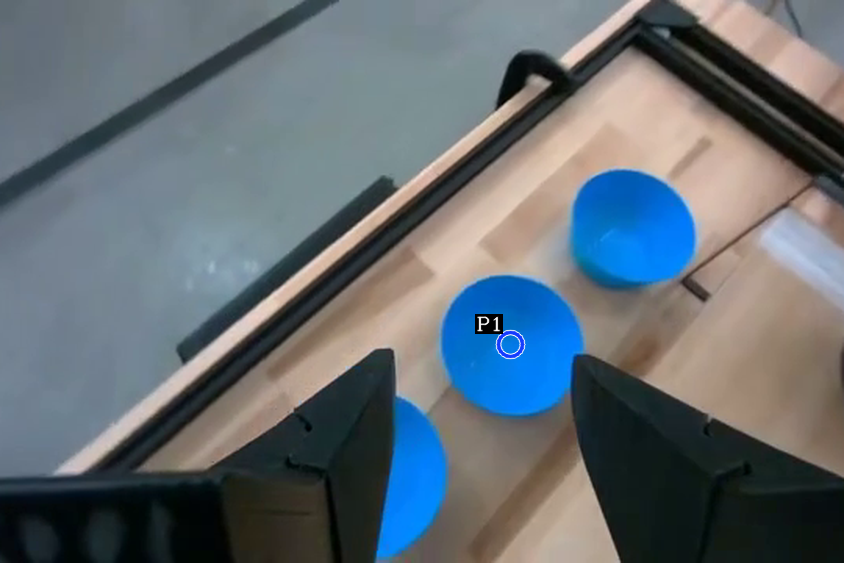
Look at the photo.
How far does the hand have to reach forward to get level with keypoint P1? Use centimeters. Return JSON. {"estimate_cm": 32.6}
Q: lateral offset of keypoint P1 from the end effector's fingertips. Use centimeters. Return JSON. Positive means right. {"right_cm": 5.0}
